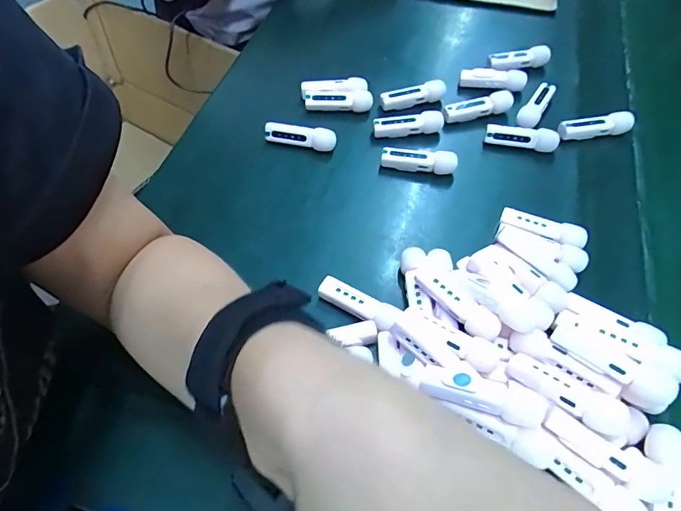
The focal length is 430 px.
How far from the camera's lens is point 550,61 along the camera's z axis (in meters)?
0.453

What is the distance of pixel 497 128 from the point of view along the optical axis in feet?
1.292

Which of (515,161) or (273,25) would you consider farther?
(273,25)

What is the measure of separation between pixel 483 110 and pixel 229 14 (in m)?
0.488

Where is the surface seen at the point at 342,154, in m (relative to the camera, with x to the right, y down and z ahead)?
(0.002, -0.092, 0.396)

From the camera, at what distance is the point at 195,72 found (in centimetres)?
69.8

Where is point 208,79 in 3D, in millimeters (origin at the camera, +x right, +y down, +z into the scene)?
(-211, -282, 694)

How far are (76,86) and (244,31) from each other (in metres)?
0.573

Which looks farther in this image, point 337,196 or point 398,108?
point 398,108

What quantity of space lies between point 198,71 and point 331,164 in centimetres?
42.6

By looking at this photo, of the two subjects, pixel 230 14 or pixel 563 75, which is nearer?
pixel 563 75

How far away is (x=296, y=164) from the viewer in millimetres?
392

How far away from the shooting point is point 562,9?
0.518 metres

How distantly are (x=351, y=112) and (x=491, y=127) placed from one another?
0.433ft

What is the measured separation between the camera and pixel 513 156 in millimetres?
399

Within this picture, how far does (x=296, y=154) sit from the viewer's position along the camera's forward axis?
1.302 ft

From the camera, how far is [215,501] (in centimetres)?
24.8

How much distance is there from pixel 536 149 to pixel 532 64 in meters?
0.126

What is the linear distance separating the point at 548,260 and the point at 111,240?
0.286 meters

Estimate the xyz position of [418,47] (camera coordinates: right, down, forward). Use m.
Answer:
(0.086, -0.231, 0.482)

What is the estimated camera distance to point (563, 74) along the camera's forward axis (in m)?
0.426

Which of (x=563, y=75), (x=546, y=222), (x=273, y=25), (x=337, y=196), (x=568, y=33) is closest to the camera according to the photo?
(x=546, y=222)

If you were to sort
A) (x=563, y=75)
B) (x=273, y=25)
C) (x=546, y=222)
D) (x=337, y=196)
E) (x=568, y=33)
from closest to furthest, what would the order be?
(x=546, y=222) → (x=337, y=196) → (x=563, y=75) → (x=568, y=33) → (x=273, y=25)
